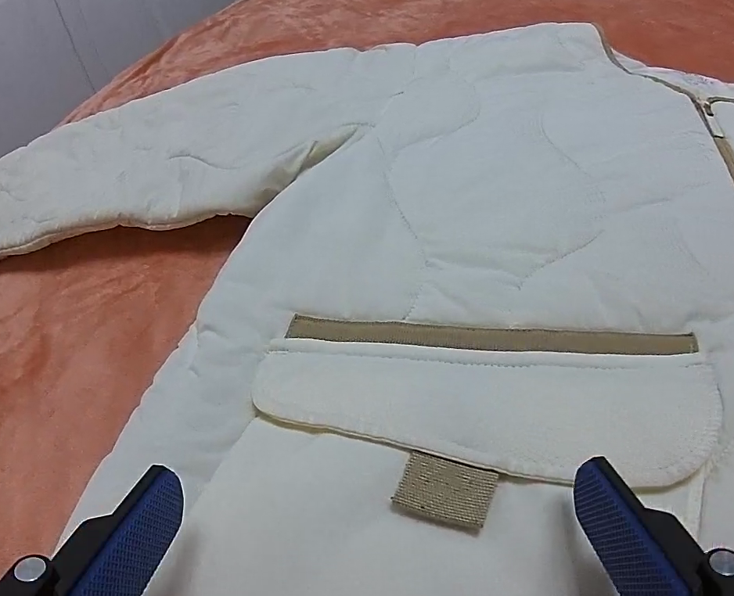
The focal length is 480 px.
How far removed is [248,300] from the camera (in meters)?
0.187

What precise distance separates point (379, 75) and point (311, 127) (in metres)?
0.081

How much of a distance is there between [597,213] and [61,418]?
10.24 inches

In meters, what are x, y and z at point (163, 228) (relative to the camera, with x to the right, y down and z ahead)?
(-0.106, -0.037, 0.237)

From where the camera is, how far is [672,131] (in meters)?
0.241

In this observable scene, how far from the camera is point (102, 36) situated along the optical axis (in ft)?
3.249

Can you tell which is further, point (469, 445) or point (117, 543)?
point (469, 445)

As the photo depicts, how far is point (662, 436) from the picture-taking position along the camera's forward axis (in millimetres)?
125

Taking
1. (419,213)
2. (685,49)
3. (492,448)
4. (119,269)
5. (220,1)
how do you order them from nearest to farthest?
1. (492,448)
2. (419,213)
3. (119,269)
4. (685,49)
5. (220,1)

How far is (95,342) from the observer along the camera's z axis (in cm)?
21.2

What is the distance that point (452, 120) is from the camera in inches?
10.06

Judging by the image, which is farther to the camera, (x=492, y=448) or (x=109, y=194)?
(x=109, y=194)

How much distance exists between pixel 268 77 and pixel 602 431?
304 millimetres

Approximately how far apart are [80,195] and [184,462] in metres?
0.202

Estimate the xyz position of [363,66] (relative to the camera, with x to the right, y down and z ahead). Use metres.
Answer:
(-0.003, -0.164, 0.315)

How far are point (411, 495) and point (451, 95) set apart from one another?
23.8 cm

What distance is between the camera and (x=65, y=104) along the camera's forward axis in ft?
3.128

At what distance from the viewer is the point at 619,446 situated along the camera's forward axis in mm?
126

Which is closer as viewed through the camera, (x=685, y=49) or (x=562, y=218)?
(x=562, y=218)

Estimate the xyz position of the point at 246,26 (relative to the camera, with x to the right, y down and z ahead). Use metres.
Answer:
(-0.149, -0.338, 0.520)

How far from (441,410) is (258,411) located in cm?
6.0

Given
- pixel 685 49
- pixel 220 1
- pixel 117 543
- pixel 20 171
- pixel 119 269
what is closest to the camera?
pixel 117 543

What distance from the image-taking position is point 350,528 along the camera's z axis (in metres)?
0.121
